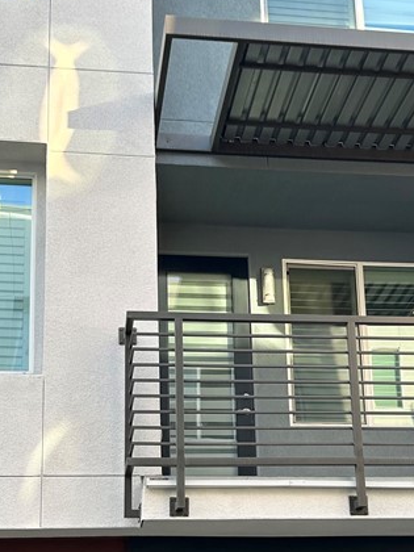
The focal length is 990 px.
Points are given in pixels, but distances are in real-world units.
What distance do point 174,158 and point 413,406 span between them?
2706 millimetres

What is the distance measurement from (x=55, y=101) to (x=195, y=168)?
43.9 inches

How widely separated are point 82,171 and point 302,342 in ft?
7.81

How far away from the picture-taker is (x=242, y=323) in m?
7.62

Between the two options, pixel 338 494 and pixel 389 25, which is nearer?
pixel 338 494

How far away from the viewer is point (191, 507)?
19.6 feet

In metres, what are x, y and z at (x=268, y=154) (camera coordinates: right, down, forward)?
(0.47, -0.90, 7.65)

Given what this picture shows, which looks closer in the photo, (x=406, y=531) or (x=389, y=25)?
(x=406, y=531)

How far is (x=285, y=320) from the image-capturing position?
6424mm

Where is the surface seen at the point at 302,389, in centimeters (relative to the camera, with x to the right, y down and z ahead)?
(77, 91, 793)

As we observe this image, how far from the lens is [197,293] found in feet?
26.7

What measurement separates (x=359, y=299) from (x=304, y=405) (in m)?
1.05

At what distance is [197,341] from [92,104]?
6.48 feet

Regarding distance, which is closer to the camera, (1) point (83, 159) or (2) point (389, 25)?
(1) point (83, 159)

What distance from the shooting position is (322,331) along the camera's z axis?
8.18m

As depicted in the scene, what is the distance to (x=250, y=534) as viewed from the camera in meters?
6.52

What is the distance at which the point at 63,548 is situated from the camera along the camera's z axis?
6.58 meters

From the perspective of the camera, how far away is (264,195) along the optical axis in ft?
26.0

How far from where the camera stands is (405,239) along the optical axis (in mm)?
8580

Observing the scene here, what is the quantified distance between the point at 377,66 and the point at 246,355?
2434 millimetres

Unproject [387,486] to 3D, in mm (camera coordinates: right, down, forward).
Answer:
(1142, 1331, 6160)
